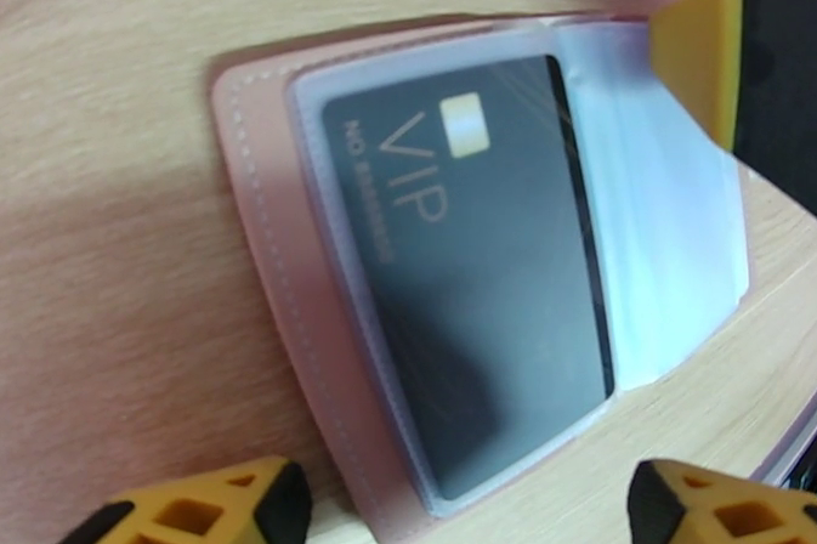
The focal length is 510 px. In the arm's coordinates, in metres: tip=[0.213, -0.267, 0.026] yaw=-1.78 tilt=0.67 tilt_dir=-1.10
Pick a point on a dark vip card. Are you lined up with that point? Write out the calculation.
Dark vip card: pixel (482, 281)
Spot straight below the gripper: (439, 460)
Gap right in the picture ≈ 0.008 m
Gap up in the picture ≈ 0.039 m
Picture right, in the arm's axes = (cos(yaw), sin(yaw)) = (cos(-1.78), sin(-1.78)) = (-0.208, -0.978)
Picture up, in the arm's axes = (-sin(yaw), cos(yaw)) = (0.978, -0.208)
Move = gap right · picture right + gap up · picture up = 0.008 · (-0.208, -0.978) + 0.039 · (0.978, -0.208) = (0.036, -0.016) m
New position = tip + move = (0.213, -0.267) + (0.036, -0.016) = (0.249, -0.283) m
Length of the move = √(0.036² + (-0.016)²) = 0.039 m
Lined up (within 0.02 m)? 0.039 ≥ 0.02, so no
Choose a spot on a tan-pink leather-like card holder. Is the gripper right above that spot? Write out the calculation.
Tan-pink leather-like card holder: pixel (264, 256)
Spot straight below the gripper: (439, 460)
Gap right in the picture ≈ -0.033 m
Gap up in the picture ≈ 0.044 m
Picture right, in the arm's axes = (cos(yaw), sin(yaw)) = (cos(-1.78), sin(-1.78)) = (-0.208, -0.978)
Picture up, in the arm's axes = (-sin(yaw), cos(yaw)) = (0.978, -0.208)
Move = gap right · picture right + gap up · picture up = -0.033 · (-0.208, -0.978) + 0.044 · (0.978, -0.208) = (0.050, 0.023) m
New position = tip + move = (0.213, -0.267) + (0.050, 0.023) = (0.263, -0.244) m
Length of the move = √(0.050² + 0.023²) = 0.055 m
Lined up (within 0.02 m)? 0.055 ≥ 0.02, so no
